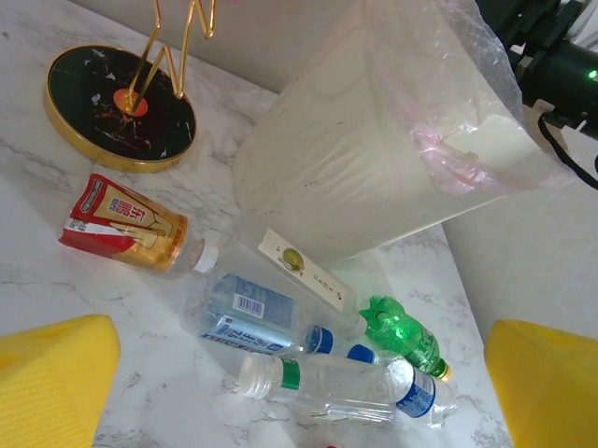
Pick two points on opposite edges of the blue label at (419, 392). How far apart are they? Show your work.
True span ≈ 5.3 cm
Edges: (408, 415), (428, 376)
Apparent span = √((428 - 408)² + (415 - 376)²) = 44 px
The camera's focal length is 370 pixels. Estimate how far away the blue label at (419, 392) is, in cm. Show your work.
Depth = focal length · true span / apparent span = 370 · 5.3 / 44 = 44.6 cm
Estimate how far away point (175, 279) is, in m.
0.36
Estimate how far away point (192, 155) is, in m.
0.45
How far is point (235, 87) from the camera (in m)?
0.56
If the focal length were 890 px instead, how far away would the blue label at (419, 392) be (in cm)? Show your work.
Depth = focal length · true span / apparent span = 890 · 5.3 / 44 = 107.2 cm
